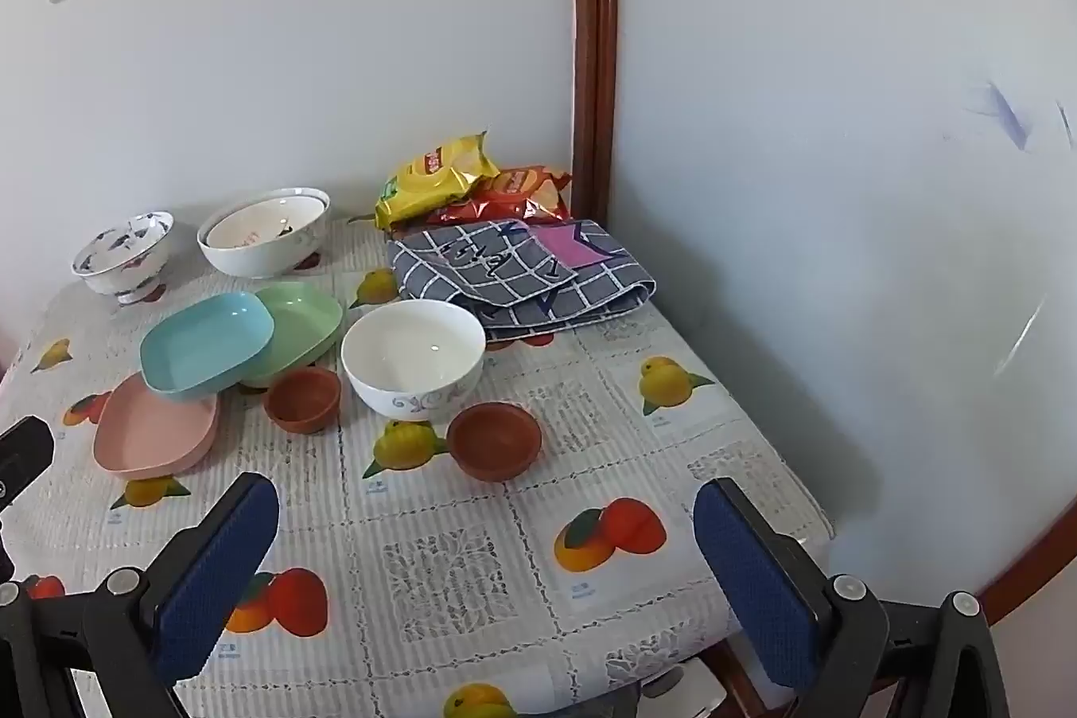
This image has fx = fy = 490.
In actual dimensions, is the small brown bowl seen at (492, 441) or the grey checked cloth seen at (527, 279) shorter in length?
A. the grey checked cloth
B. the small brown bowl
B

Quick one: is the small brown bowl seen at (492, 441) farther from the lens than the big white bowl seen at (240, 236), or closer?
A. closer
B. farther
A

Horizontally in the photo, is the path from the big white bowl seen at (240, 236) to the small brown bowl seen at (492, 441) to the right or to the left?
A. left
B. right
B

From the camera's view, to reach the grey checked cloth seen at (527, 279), which way must the big white bowl seen at (240, 236) travel horizontally?
A. right
B. left
A

Going by the picture alone, is the big white bowl seen at (240, 236) up or down from the small brown bowl seen at (492, 441)? Select one.
A. down
B. up
B

The small brown bowl seen at (492, 441) is the goal: which vertical direction on screen gets the grey checked cloth seen at (527, 279) there?
A. down
B. up
A

